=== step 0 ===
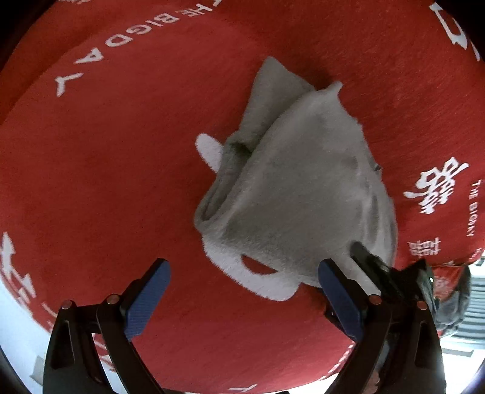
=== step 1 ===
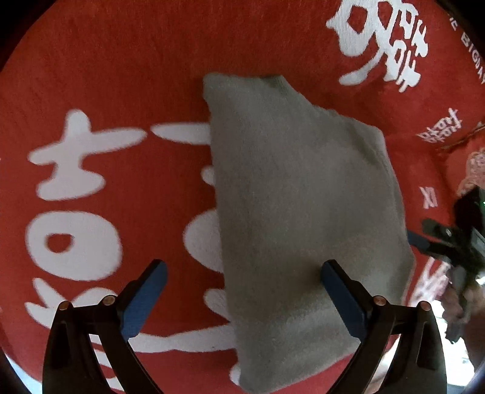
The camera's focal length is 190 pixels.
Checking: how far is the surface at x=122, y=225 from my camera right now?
114 mm

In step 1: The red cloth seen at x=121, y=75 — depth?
114 mm

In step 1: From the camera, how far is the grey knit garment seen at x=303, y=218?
119 mm

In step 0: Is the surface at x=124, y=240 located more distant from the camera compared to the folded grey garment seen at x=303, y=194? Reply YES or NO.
NO

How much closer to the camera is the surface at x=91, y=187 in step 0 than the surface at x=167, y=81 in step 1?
29 mm

